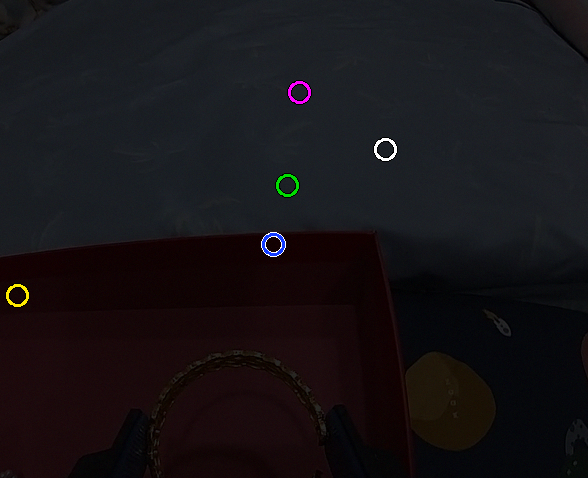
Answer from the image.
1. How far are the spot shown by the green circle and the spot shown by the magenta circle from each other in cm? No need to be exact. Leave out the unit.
11
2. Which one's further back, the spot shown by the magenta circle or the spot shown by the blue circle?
spot shown by the magenta circle
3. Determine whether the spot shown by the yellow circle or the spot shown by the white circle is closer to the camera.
spot shown by the yellow circle
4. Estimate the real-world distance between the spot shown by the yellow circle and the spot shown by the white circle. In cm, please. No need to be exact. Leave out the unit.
23
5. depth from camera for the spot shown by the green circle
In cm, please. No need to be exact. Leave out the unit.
21
